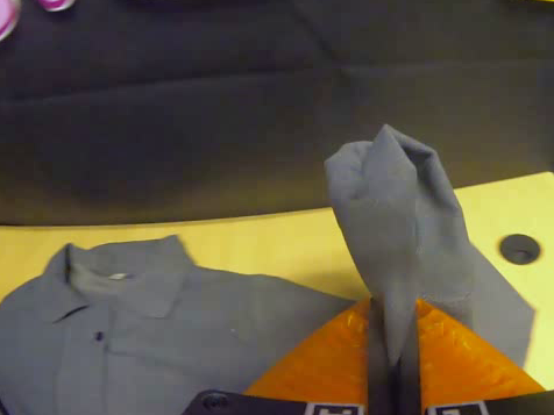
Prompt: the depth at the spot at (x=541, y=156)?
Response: 414mm

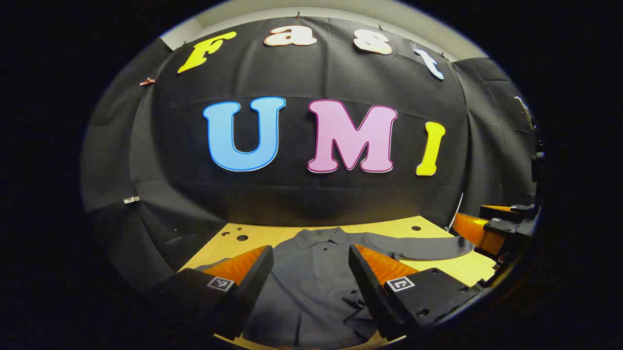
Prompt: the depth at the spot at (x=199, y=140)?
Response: 508mm

